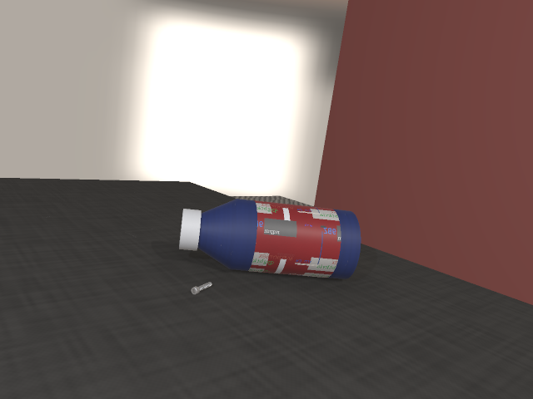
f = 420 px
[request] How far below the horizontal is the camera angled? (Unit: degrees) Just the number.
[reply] 10
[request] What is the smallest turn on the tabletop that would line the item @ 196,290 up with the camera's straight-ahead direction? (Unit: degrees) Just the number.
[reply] 27
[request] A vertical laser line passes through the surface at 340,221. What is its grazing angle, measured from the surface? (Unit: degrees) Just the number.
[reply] 54
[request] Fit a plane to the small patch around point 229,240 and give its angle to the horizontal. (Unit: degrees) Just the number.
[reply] 87
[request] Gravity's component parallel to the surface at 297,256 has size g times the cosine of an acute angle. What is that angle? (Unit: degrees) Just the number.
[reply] 11
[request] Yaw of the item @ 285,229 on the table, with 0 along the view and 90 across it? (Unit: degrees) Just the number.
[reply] 78
